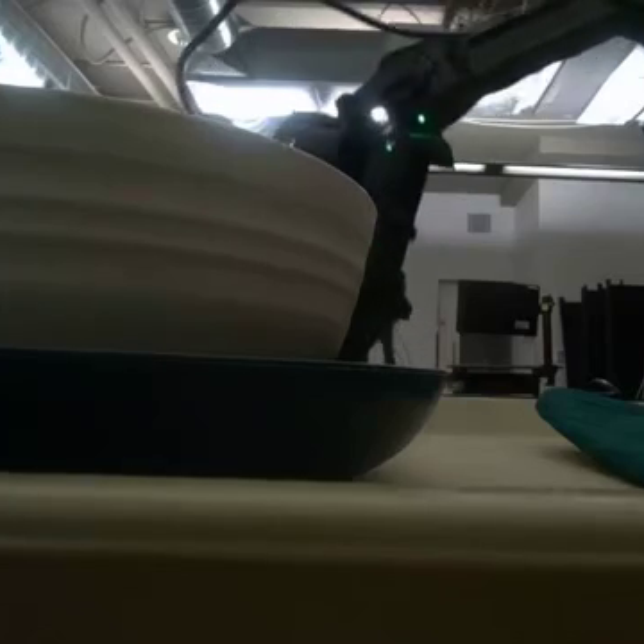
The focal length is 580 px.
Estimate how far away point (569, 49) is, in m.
0.471
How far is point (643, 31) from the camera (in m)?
0.477
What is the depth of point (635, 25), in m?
0.466
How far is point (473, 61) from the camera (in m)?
0.470
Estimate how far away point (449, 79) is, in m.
0.461
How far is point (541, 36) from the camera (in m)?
0.458
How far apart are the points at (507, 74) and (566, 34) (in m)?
0.051
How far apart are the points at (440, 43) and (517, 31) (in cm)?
6.1
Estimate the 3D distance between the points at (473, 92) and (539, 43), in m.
0.061
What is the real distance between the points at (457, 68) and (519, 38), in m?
0.055
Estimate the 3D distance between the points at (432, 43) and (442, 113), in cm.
5.4
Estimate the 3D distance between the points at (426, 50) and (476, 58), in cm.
4.1
